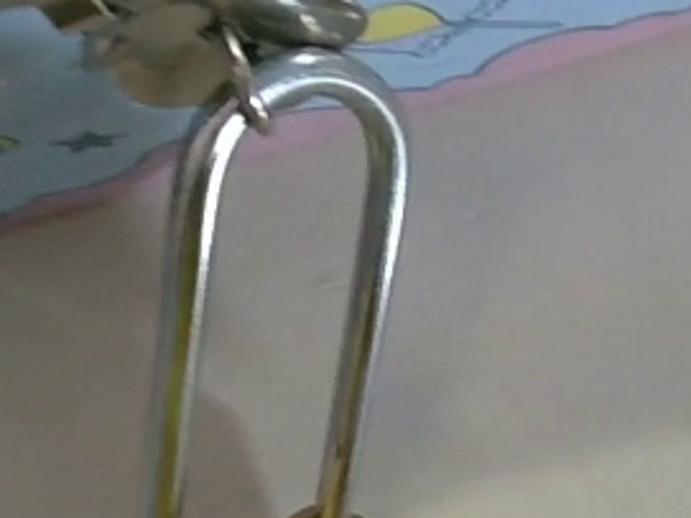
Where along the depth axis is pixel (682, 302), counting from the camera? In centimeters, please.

11.6 centimeters

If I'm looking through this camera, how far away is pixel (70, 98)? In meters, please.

0.100 meters

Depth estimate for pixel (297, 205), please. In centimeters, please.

13.4 centimeters

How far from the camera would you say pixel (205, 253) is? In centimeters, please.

9.3 centimeters

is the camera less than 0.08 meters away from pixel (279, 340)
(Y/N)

N

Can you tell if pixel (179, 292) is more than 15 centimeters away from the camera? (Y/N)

N

